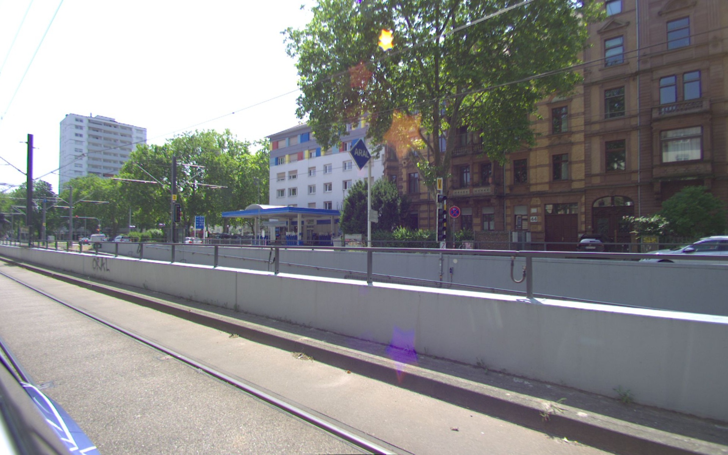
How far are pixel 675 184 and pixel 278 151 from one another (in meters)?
55.1

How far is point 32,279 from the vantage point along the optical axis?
45.5 feet

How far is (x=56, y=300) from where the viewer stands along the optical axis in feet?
29.4

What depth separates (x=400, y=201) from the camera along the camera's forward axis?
33042 millimetres

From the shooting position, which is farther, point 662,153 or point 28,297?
point 662,153

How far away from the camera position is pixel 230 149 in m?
75.3

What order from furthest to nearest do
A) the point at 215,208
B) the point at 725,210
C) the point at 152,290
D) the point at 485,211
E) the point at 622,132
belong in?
the point at 215,208
the point at 485,211
the point at 622,132
the point at 725,210
the point at 152,290

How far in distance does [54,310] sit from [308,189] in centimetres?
5416

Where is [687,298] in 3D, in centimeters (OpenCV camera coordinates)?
(759, 161, 871)

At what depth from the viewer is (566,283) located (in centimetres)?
1037

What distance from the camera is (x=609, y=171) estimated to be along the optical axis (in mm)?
26645

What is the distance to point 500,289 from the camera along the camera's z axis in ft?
37.8

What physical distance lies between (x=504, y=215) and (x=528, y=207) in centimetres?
198

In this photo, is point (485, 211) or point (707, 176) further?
point (485, 211)

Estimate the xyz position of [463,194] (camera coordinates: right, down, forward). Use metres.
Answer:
(8.95, -2.61, 32.32)

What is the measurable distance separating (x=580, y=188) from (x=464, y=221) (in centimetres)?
1013

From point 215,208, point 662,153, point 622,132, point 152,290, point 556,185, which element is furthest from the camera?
point 215,208

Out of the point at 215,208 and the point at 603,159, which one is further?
the point at 215,208

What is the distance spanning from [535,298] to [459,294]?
2341mm

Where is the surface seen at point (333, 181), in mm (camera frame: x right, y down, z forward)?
(-3732, -6632, 57145)

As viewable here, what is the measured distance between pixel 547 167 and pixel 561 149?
1.60 metres

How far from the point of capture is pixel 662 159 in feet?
77.7

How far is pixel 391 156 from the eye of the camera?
4054 cm
